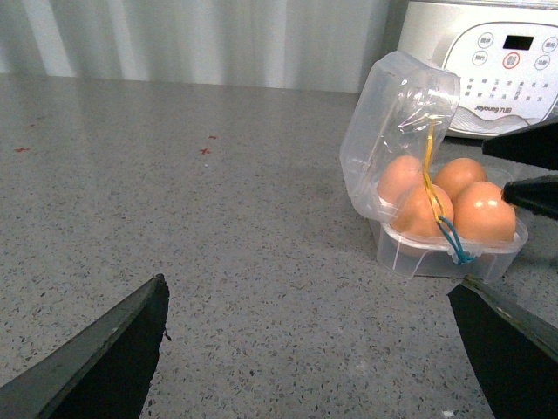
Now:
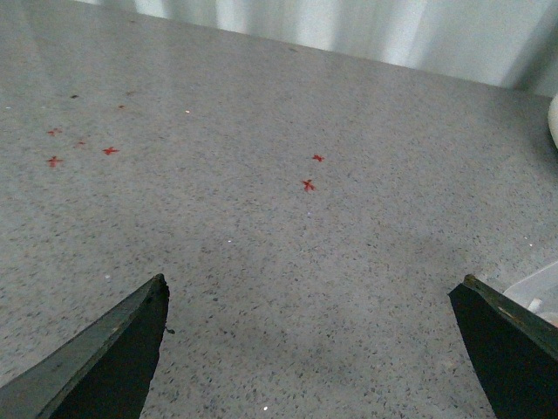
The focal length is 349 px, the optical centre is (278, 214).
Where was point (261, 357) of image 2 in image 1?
[169, 241]
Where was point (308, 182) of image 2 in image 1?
[206, 150]
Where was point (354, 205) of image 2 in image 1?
[245, 158]
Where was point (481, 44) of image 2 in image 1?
[335, 62]
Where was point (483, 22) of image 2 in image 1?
[330, 45]
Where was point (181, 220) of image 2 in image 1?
[95, 180]
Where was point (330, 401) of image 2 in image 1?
[229, 254]
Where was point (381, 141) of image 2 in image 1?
[266, 125]
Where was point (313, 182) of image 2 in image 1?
[210, 150]
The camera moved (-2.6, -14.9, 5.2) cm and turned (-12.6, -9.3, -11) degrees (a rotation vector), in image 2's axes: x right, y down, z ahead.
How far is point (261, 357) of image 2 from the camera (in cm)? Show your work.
Same point in image 1: (169, 241)
Lens distortion: small
Without the rotation = (169, 241) rotated by (12.6, 9.3, 11) degrees = (232, 149)
Shift in y = 149 − 357 = -208 px
Pixels from centre = 149 − 214 = -65 px
Depth = (focal length × move down − pixels from centre × move ahead) / shift = (349 × (-14.9) − (-65) × 5.2) / (-208) = (-5200.1 − (-338)) / (-208) = -4862.1 / (-208) = 23.4 cm
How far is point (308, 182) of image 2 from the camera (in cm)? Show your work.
Same point in image 1: (206, 150)
Lens distortion: small
Without the rotation = (206, 150) rotated by (12.6, 9.3, 11) degrees = (282, 60)
Shift in y = 60 − 182 = -122 px
Pixels from centre = 60 − 214 = -154 px
Depth = (focal length × move down − pixels from centre × move ahead) / shift = (349 × (-14.9) − (-154) × 5.2) / (-122) = (-5200.1 − (-800.8)) / (-122) = -4399.3 / (-122) = 36.1 cm
